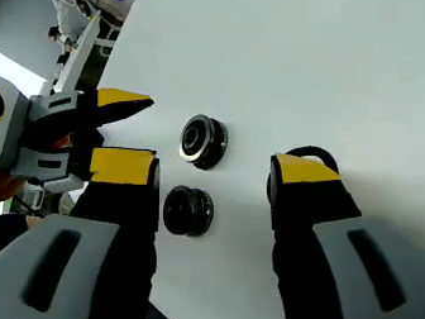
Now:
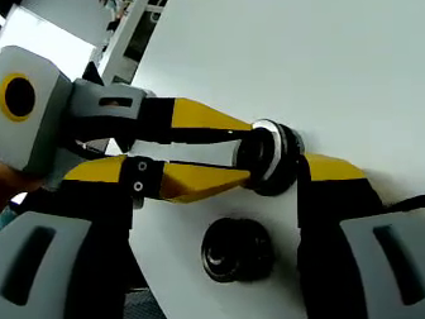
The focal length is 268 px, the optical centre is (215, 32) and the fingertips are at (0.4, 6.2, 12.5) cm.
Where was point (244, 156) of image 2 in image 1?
[186, 141]
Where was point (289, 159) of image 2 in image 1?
[216, 142]
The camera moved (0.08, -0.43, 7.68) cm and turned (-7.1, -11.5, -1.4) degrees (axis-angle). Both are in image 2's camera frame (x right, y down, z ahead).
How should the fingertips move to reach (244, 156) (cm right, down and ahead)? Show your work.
Same point in image 1: (186, 141)
Lens distortion: large, but it has little effect on this depth
With the camera's turn undone = (186, 141) rotated by (7.1, 11.5, 1.4) degrees = (238, 104)
Disparity in y = 104 - 156 = -52 px
Pixels from centre = 104 - 32 = 72 px
Depth = (focal length * move down - pixels from centre * move ahead) / disparity = (268 * (-0.43) - 72 * 7.68) / (-52) = (-115.24 - 552.96) / (-52) = -668.2 / (-52) = 12.9 cm
Right of the camera ~ 1.5 cm
Down from the camera ~ 6.5 cm
Offset = (right, down, depth) - fingertips = (1.5, 6.5, 12.9) - (0.4, 6.2, 12.5) = (1.1, 0.3, 0.4) cm
Would closing now pinch that exact spot? yes
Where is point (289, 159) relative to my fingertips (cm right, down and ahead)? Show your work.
Same point in image 1: (216, 142)
Lens distortion: too large to triangulate
Estimated depth ~ 12.2 cm
Right of the camera ~ 3.8 cm
Down from the camera ~ 6.5 cm
Offset = (right, down, depth) - fingertips = (3.8, 6.5, 12.2) - (0.4, 6.2, 12.5) = (3.4, 0.3, -0.3) cm
Would closing now pinch that exact spot? maybe
